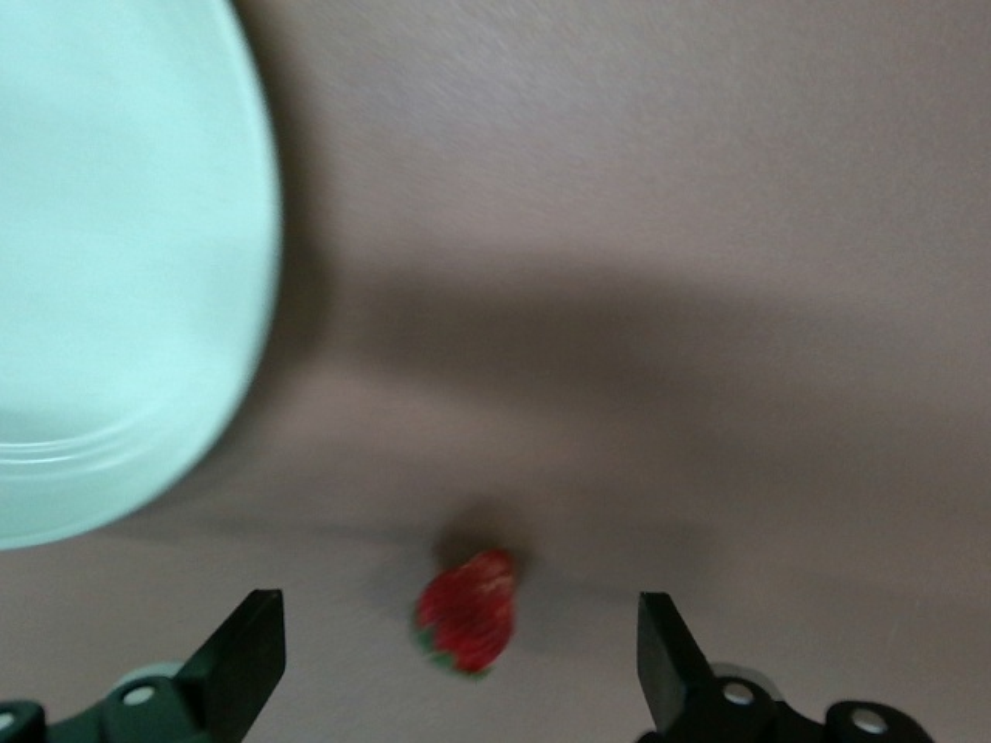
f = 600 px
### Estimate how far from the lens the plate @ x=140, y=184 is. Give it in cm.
15.2 centimetres

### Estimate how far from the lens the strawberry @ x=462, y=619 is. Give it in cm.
17.5 centimetres

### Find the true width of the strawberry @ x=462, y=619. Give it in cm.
2.9 centimetres

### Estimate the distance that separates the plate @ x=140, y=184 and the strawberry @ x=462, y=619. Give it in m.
0.147 metres

